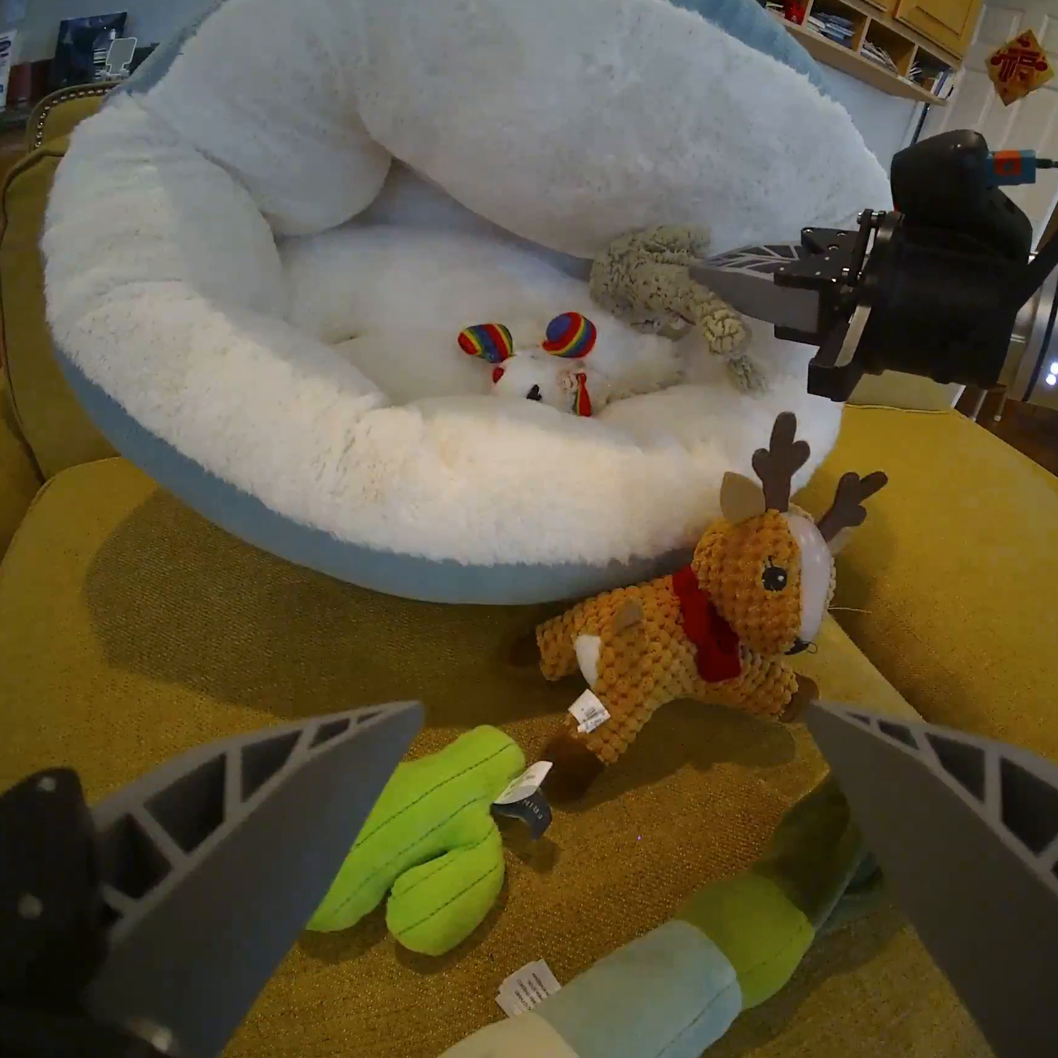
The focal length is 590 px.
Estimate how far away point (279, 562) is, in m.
0.346
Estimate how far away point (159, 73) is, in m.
0.230
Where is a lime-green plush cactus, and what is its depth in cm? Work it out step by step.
Pixel: (426, 849)
Edge pixels: (390, 931), (503, 732)
Span in the image = sqrt((503 - 390)**2 + (931 - 732)**2) = 229 px
Real span ~ 8.7 cm
Distance = focal length * real span / span in the image = 590 * 8.7 / 229 = 22.4 cm
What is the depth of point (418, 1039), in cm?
17.7
